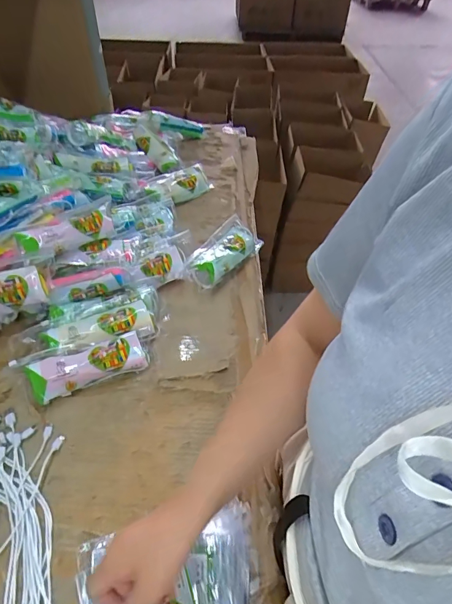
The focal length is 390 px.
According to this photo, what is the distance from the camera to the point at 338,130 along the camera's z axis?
5.524 ft

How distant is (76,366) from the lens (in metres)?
0.577

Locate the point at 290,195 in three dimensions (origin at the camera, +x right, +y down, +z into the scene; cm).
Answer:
(23.7, -39.2, 145.4)

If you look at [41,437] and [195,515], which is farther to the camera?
[41,437]

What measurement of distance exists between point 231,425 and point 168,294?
1.248 feet

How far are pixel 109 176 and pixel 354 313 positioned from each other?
761 mm

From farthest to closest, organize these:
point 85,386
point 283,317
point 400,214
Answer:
point 283,317, point 85,386, point 400,214

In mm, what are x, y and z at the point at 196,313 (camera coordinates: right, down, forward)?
(-53, 22, 721)

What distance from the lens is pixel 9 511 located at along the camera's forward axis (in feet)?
1.578

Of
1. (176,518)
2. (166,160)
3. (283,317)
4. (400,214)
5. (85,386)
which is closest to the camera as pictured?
(400,214)

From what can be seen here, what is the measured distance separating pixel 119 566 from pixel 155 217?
631 millimetres

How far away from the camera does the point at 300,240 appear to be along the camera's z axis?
1.604 m

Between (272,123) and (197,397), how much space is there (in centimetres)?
137.7

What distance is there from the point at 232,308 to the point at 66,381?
310 millimetres

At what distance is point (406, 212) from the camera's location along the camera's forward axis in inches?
8.45

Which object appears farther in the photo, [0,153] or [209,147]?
[209,147]

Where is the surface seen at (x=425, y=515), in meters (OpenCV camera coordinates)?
(0.087, 0.093, 0.171)

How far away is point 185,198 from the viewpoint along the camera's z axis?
0.936m

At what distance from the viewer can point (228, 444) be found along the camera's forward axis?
15.35 inches

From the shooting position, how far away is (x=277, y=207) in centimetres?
142.0

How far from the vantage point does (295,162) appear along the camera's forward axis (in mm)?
1488

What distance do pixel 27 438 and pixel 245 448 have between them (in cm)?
33.3

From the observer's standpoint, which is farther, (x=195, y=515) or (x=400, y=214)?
(x=195, y=515)
